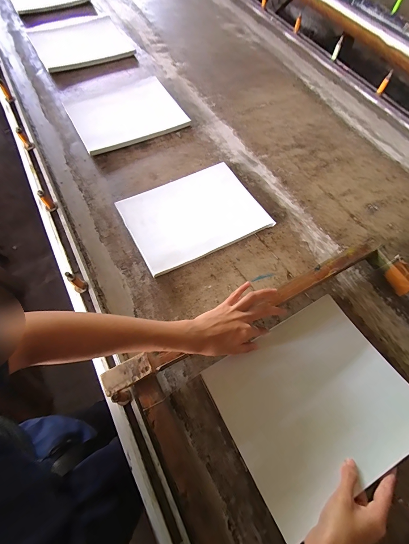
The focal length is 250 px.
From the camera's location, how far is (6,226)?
4.885 feet

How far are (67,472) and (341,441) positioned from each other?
0.381 meters

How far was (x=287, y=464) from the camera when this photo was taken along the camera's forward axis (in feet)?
1.141

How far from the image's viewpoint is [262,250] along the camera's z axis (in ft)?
1.703

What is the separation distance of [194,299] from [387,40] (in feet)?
4.128

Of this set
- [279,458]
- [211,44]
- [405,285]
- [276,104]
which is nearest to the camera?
[279,458]

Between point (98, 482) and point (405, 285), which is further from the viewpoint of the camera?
point (405, 285)

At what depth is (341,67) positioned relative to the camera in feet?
2.504

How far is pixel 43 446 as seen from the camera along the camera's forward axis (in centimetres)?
37.1

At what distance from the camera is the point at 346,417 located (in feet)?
1.224

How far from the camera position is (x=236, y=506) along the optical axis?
0.347 m

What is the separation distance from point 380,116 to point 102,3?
43.03 inches

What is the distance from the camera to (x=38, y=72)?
737mm

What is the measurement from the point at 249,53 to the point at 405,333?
95.1 centimetres

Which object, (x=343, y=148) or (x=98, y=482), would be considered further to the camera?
(x=343, y=148)

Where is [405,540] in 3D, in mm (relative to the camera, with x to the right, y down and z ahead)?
(265, 355, 335)

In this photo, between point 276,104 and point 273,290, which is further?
point 276,104

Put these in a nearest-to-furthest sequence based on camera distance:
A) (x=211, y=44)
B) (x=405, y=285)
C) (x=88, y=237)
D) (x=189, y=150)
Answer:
(x=405, y=285)
(x=88, y=237)
(x=189, y=150)
(x=211, y=44)

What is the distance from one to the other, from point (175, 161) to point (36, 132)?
36.2 centimetres

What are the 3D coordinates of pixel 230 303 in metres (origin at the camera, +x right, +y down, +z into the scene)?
(0.040, 0.051, 0.402)

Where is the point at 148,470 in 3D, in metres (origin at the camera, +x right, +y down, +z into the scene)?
(-0.073, 0.258, 0.330)

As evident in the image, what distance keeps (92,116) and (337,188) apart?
64.4 centimetres

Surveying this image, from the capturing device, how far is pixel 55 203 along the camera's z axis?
50.4 centimetres
